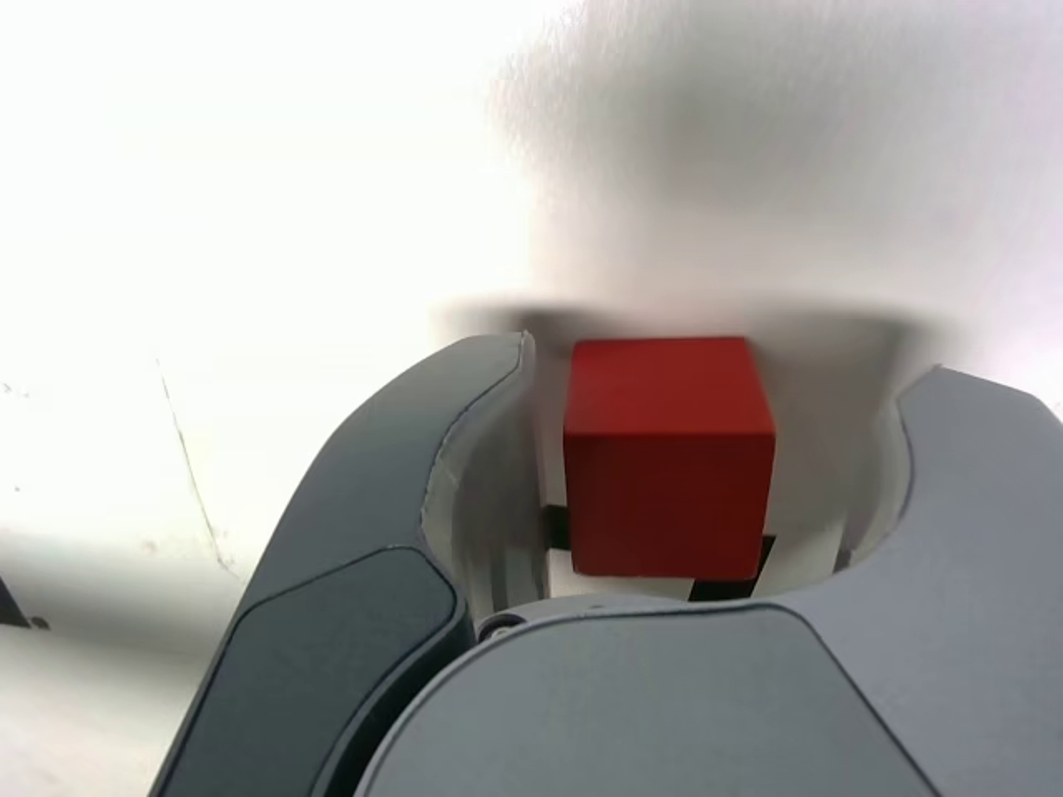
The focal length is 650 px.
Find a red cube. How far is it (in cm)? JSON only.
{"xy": [670, 430], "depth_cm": 12.0}
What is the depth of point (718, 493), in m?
0.123
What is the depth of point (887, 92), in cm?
12.1
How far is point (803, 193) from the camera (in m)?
0.133
